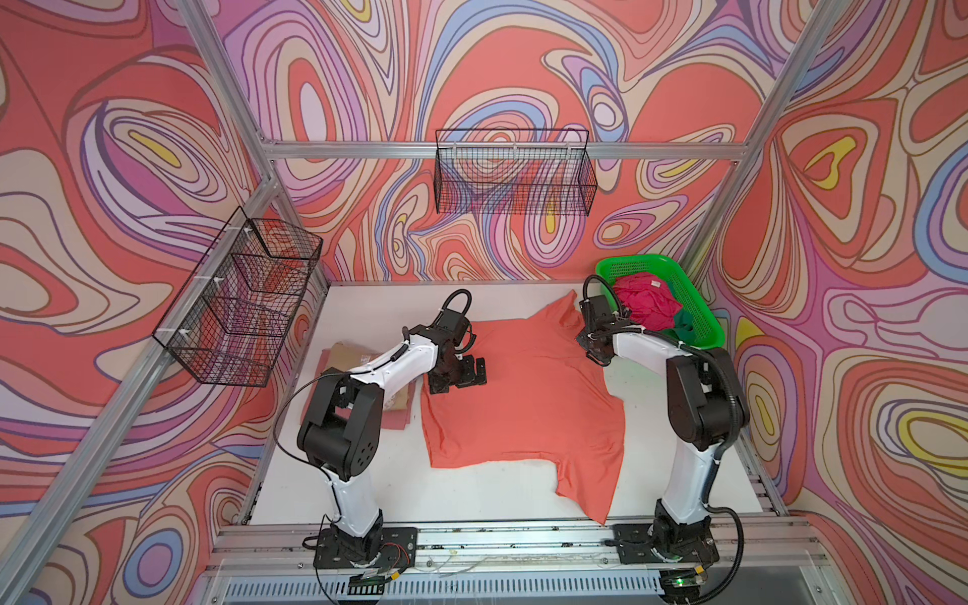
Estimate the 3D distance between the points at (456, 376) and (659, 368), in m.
0.41
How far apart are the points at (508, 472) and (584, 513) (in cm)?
18.1
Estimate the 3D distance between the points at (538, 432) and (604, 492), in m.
0.19
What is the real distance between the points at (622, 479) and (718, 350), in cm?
41.9
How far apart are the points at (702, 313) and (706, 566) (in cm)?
62.9
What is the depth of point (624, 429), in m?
0.91
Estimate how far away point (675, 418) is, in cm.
56.6
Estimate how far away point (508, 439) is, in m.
0.89
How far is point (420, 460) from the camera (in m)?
0.86
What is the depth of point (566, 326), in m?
1.12
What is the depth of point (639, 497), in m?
0.82
